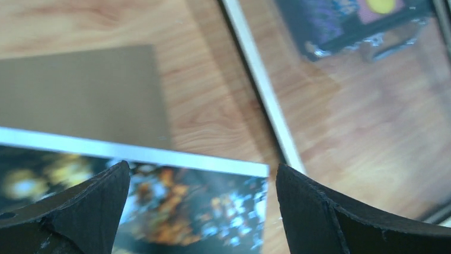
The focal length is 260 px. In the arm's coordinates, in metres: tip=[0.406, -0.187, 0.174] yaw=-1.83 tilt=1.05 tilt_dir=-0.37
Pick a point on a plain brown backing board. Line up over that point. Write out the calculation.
Plain brown backing board: pixel (55, 95)
Going straight down, the gripper lands at: (174, 172)
Gap right in the image ≈ -0.139 m
Gap up in the image ≈ 0.086 m
Image right, in the arm's axes = (cos(yaw), sin(yaw)) = (cos(-1.83), sin(-1.83)) = (-0.256, -0.967)
Image up, in the arm's axes = (-sin(yaw), cos(yaw)) = (0.967, -0.256)
Move = gap right · image right + gap up · image up = -0.139 · (-0.256, -0.967) + 0.086 · (0.967, -0.256) = (0.119, 0.112) m
New position = tip + move = (0.406, -0.187) + (0.119, 0.112) = (0.525, -0.075) m
Length of the move = √(0.119² + 0.112²) = 0.163 m
Lined up already (within 0.02 m)? 0.163 ≥ 0.02, so no
